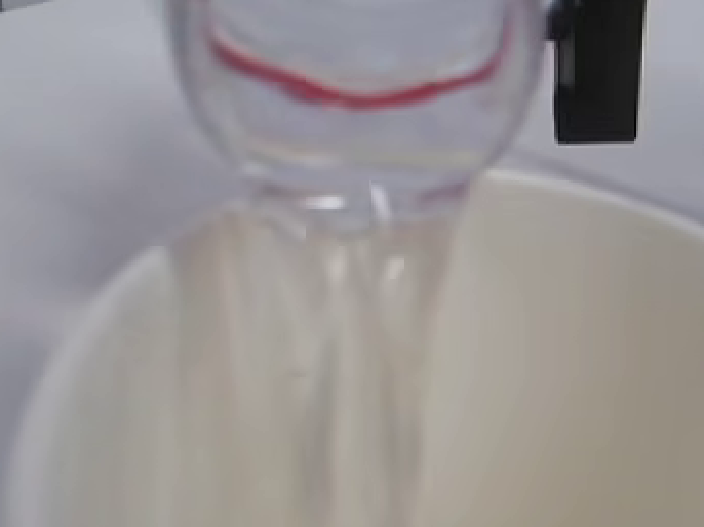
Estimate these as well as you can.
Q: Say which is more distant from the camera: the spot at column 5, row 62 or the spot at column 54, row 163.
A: spot at column 5, row 62
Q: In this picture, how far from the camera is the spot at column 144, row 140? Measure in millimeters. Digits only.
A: 333
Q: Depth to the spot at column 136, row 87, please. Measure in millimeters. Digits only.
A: 371
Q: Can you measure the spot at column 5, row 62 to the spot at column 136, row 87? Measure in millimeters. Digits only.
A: 52
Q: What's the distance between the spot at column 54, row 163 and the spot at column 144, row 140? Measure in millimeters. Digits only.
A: 30
